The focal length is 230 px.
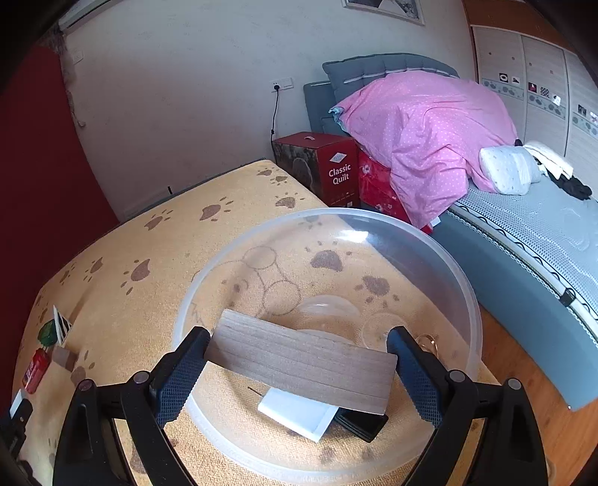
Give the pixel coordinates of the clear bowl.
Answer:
(463, 283)

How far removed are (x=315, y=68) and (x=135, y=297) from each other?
1.781m

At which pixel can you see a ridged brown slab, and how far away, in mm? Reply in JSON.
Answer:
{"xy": [301, 361], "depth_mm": 96}

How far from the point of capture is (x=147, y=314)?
0.209 metres

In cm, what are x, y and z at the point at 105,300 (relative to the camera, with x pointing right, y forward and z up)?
(-27.5, 23.6, -5.1)

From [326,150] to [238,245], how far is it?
1.063 metres

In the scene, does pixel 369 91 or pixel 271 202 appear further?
pixel 369 91

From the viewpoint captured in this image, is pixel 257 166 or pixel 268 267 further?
pixel 257 166

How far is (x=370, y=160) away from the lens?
117.6cm

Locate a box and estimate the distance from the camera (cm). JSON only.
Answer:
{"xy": [328, 168], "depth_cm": 114.9}

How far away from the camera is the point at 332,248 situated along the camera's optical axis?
23.4cm

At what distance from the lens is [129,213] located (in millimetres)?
1257

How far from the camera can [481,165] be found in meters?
0.731

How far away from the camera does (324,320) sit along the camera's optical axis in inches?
7.03

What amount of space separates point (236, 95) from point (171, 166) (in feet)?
2.056

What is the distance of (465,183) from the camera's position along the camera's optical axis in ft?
2.431

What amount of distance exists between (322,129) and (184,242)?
1443mm

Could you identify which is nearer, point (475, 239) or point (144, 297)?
point (144, 297)

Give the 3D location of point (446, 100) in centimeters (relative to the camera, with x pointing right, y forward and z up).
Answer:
(71.3, 74.5, 80.2)

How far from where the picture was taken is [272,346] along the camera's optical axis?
0.101 metres
